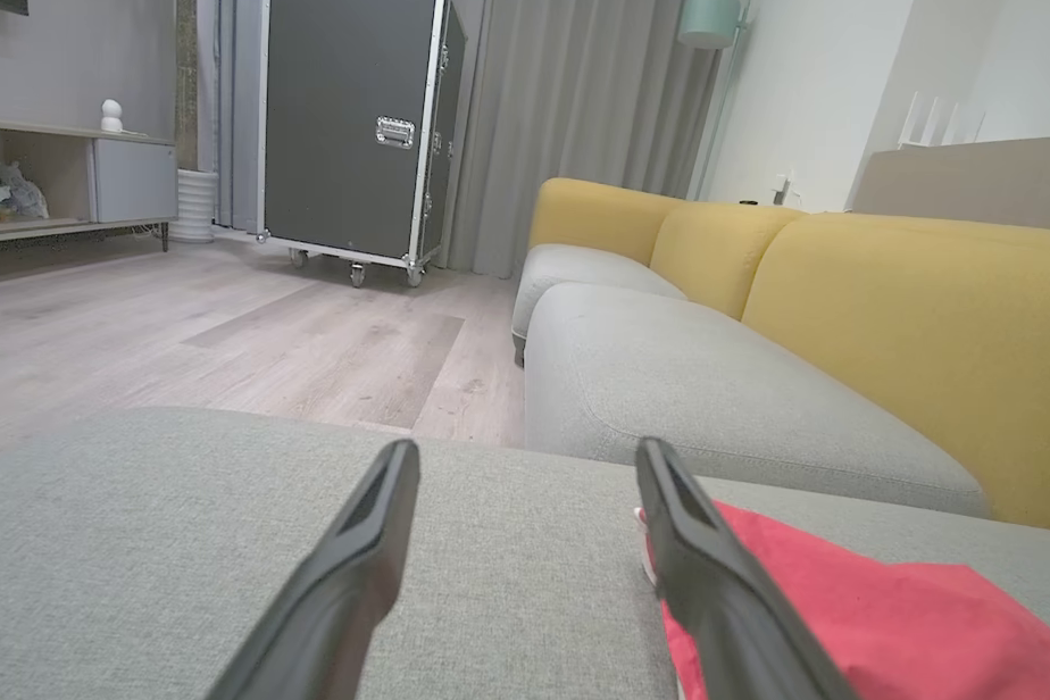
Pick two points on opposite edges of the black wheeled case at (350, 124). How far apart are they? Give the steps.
Real size ~ 77.3 cm
Edges: (258, 110), (440, 139)
Size in the image = sqrt((440 - 258)**2 + (139 - 110)**2) = 184 px
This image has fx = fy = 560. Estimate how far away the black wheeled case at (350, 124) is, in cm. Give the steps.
Distance from the camera = focal length * real size / size in the image = 560 * 77.3 / 184 = 235.3 cm
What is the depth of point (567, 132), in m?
3.40
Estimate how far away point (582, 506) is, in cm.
37.8
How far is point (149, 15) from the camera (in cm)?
262.8
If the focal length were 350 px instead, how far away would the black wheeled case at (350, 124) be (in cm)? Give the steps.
Distance from the camera = focal length * real size / size in the image = 350 * 77.3 / 184 = 147.0 cm
